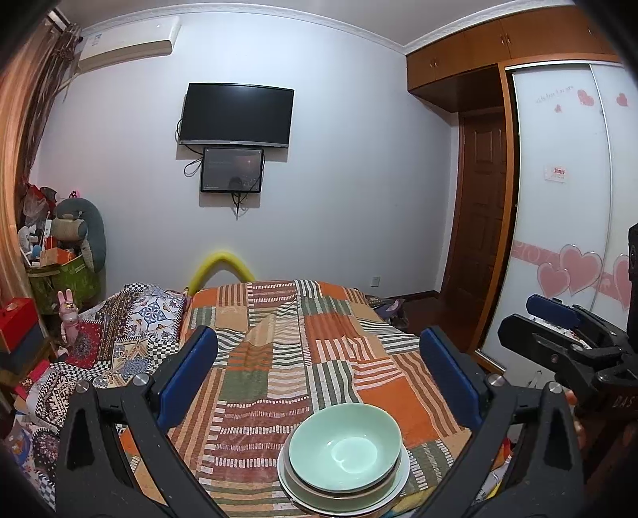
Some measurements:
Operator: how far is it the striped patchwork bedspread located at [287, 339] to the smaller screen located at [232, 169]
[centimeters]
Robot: 116.0 cm.
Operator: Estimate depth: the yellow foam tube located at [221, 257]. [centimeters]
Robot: 155.3 cm.
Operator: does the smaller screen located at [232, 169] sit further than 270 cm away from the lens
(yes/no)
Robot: No.
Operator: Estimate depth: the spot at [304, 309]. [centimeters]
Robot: 86.4 cm.
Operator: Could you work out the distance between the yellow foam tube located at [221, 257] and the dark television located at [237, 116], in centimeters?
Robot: 94.0 cm.
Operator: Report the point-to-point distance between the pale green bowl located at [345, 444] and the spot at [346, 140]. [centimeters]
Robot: 184.4 cm.
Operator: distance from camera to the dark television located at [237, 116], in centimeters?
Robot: 130.9 cm.
